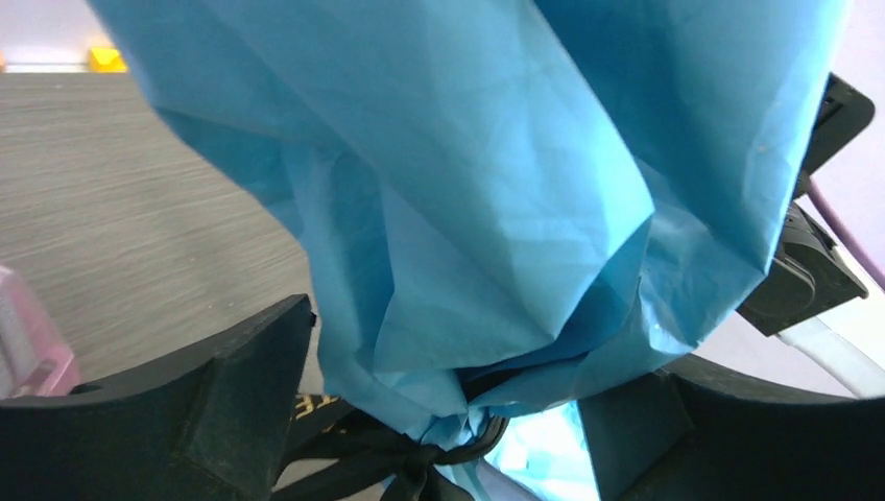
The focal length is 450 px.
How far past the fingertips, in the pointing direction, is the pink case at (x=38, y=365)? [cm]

5.6 centimetres.

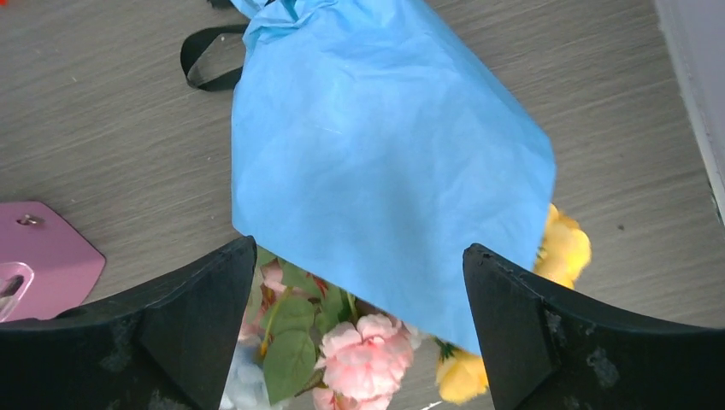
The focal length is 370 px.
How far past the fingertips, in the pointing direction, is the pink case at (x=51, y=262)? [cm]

8.7 centimetres.

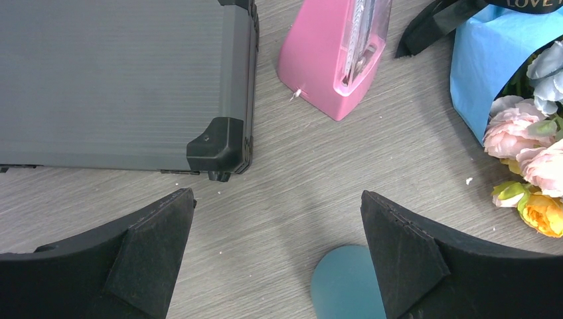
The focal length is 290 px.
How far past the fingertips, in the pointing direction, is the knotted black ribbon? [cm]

23.9 centimetres.

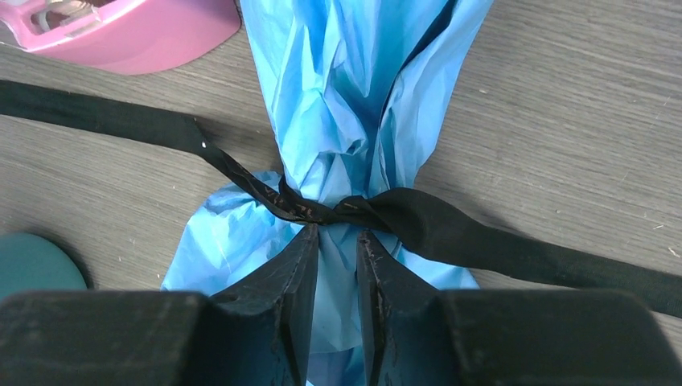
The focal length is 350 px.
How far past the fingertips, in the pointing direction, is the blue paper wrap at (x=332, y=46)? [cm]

4.1 centimetres.

